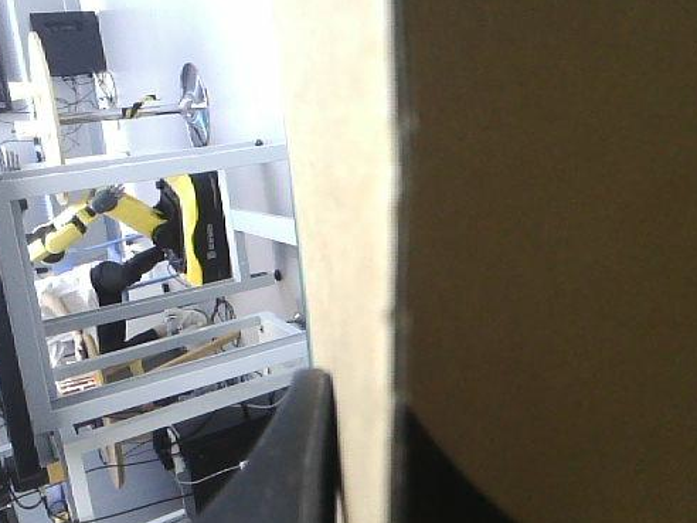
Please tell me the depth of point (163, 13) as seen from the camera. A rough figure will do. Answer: About 133 in.
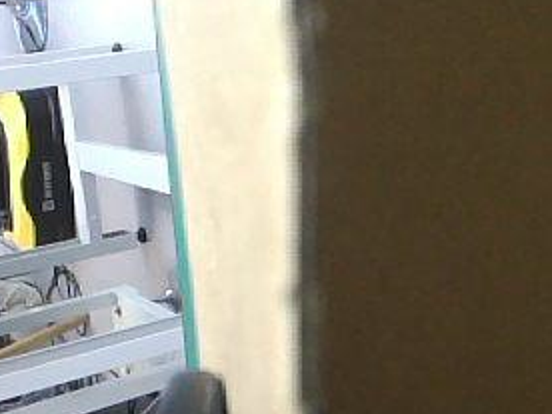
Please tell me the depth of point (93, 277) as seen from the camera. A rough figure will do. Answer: About 131 in.
